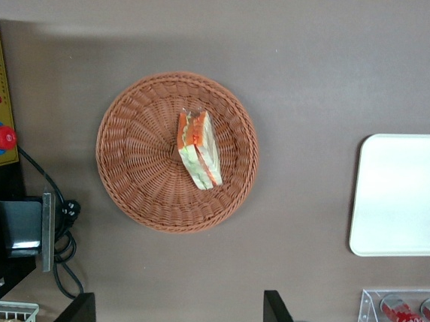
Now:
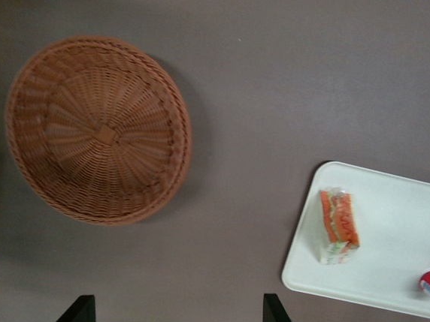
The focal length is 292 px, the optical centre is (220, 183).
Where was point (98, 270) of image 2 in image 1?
[186, 277]
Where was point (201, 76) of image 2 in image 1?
[249, 87]
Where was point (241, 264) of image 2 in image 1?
[312, 243]
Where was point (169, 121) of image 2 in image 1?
[230, 130]
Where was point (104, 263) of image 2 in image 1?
[190, 269]
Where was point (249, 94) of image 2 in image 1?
[292, 93]
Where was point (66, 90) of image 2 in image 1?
[139, 123]
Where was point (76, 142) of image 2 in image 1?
[153, 166]
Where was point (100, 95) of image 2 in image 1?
[168, 121]
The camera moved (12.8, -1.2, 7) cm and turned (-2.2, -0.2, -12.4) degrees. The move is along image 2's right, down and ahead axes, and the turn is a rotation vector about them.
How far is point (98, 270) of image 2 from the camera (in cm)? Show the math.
In image 1: (186, 277)
Lens distortion: small
Corrected for the turn = (186, 277) rotated by (2.2, 0.2, 12.4) degrees = (169, 256)
Parallax in x = 169 − 98 = 71 px
Pixels from centre = 169 − 220 = -51 px
Depth = (focal length × move right − pixels from centre × move ahead) ÷ parallax = (292 × 12.8 − (-51) × 7) ÷ 71 = (3737.6 − (-357)) ÷ 71 = 4094.6 ÷ 71 = 57.7 cm
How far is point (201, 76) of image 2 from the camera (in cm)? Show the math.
In image 1: (249, 87)
Lens distortion: small
Corrected for the turn = (249, 87) rotated by (2.2, 0.2, 12.4) degrees = (272, 83)
Parallax in x = 272 − 201 = 71 px
Pixels from centre = 272 − 220 = 52 px
Depth = (focal length × move right − pixels from centre × move ahead) ÷ parallax = (292 × 12.8 − 52 × 7) ÷ 71 = (3737.6 − 364) ÷ 71 = 3373.6 ÷ 71 = 47.5 cm
